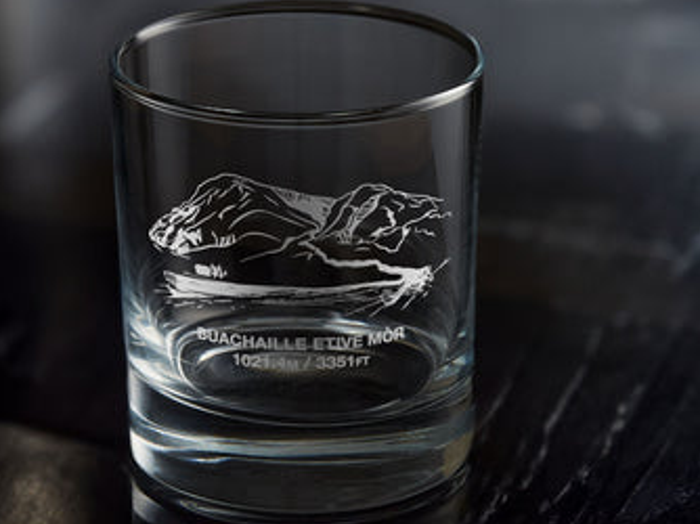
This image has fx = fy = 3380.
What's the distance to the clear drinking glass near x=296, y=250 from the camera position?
Roughly 74 cm.
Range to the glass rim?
72 cm.
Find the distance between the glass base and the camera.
That's 75 cm.
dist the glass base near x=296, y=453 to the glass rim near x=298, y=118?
That's roughly 8 cm.
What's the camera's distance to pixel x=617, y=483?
That's 80 cm.
